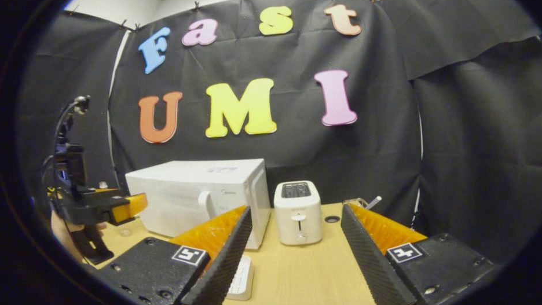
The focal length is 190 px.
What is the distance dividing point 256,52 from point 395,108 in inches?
30.54

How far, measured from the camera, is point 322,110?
0.787m

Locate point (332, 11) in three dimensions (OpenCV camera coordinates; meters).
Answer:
(0.338, -0.926, 0.741)

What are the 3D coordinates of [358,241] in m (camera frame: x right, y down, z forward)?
(0.053, 0.066, 0.097)

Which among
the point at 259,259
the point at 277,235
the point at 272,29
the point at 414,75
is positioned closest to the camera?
the point at 259,259

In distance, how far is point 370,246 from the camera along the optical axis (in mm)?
78

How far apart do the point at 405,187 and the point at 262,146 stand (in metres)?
0.749

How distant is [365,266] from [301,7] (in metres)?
1.261

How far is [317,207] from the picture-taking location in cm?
44.4

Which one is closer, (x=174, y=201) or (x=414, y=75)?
(x=174, y=201)

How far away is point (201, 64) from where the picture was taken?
34.21 inches

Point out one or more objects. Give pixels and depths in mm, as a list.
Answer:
- microwave (187, 200): 440 mm

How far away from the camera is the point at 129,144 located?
861mm

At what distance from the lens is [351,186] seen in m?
0.788

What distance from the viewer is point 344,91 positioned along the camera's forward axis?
2.500ft

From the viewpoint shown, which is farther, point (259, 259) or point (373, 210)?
point (373, 210)

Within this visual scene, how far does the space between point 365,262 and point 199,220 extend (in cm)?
46.6

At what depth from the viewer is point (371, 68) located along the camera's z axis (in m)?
0.737
